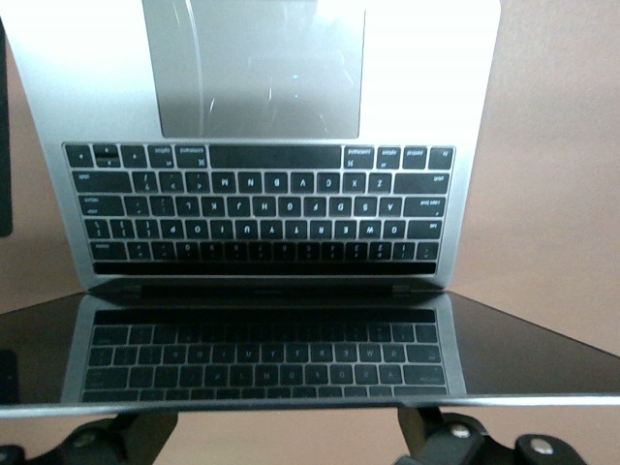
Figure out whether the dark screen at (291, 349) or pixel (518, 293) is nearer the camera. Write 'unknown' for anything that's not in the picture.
The dark screen at (291, 349)
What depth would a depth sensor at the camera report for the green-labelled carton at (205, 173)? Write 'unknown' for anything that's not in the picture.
unknown
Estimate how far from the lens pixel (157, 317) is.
Roughly 245 millimeters
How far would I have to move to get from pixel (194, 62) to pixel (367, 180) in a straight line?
Roughly 140 millimeters
